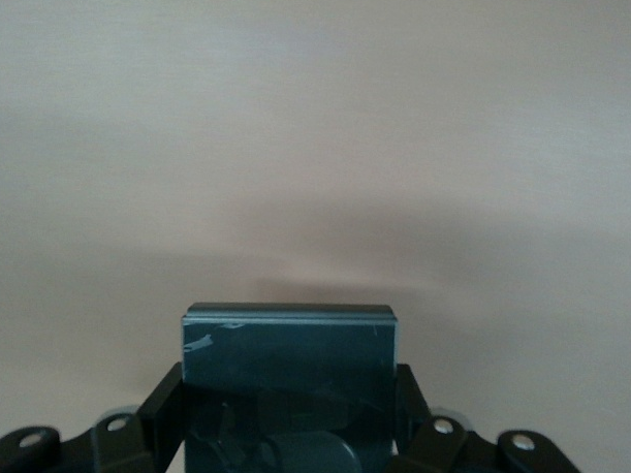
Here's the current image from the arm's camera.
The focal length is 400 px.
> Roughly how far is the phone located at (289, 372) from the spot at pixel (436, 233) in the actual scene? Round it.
12 cm
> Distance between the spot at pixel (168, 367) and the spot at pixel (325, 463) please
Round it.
13 cm
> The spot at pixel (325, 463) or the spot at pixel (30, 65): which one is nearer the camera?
The spot at pixel (325, 463)
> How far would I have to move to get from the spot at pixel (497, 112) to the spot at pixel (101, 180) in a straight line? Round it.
21 cm
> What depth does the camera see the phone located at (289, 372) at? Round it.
13 cm
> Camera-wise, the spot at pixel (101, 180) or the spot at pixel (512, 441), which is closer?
The spot at pixel (512, 441)
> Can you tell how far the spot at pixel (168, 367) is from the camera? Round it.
23 cm
